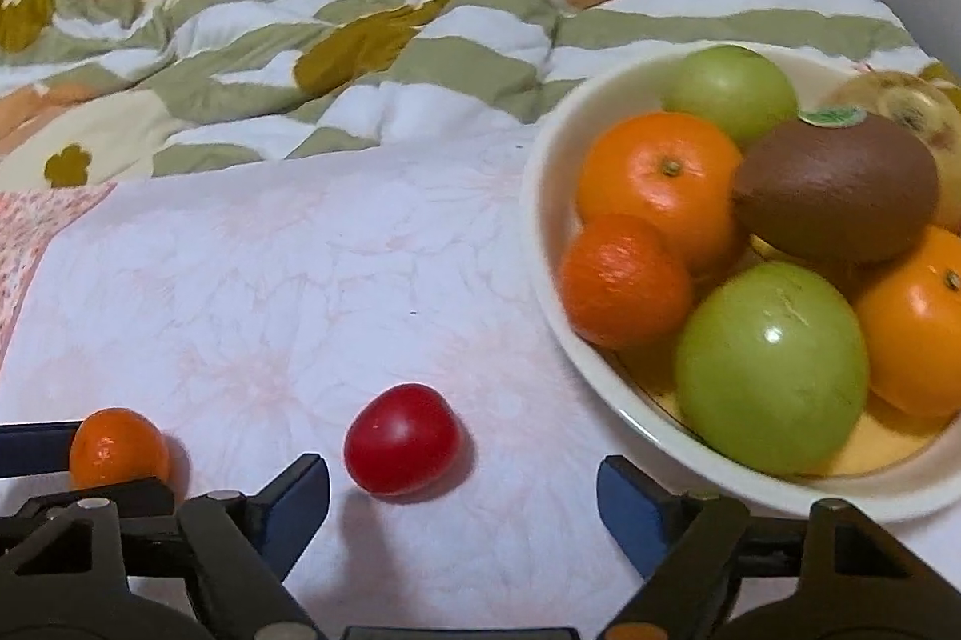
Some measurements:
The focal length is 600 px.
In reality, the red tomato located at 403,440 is 3.5 cm wide.
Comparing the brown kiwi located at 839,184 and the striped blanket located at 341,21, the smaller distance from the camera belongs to the brown kiwi.
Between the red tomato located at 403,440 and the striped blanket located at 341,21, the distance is 66.9 cm.
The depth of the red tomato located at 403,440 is 16.3 cm.
